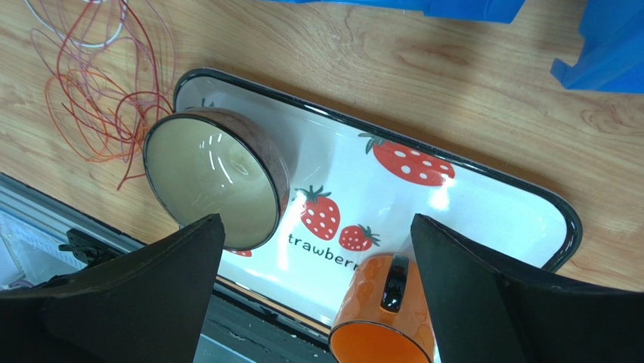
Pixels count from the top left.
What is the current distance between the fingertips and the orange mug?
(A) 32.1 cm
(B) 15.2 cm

B

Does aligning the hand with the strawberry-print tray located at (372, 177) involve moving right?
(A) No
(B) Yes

B

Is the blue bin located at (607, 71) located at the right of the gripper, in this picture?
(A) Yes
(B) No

A

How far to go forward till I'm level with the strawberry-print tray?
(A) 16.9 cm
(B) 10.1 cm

B

